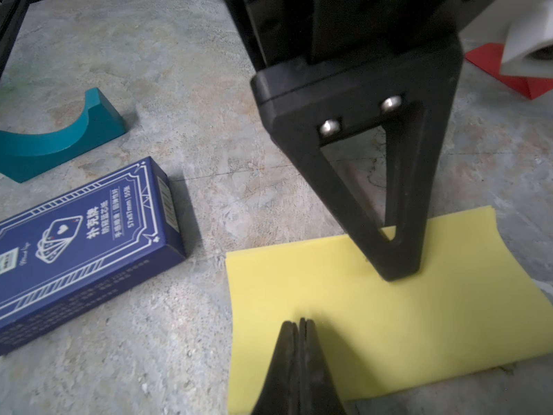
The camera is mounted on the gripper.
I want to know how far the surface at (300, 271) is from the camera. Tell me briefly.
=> It's 106 mm away.
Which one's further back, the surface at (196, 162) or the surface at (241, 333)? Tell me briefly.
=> Farther: the surface at (196, 162)
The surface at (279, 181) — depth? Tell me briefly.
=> Its depth is about 142 mm.
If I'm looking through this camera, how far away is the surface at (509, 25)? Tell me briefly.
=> Roughly 84 mm from the viewpoint.
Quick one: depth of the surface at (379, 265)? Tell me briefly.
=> 92 mm or so.
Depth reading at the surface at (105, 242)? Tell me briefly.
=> That's 116 mm.
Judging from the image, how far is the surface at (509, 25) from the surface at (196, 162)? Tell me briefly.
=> My estimate is 169 mm.
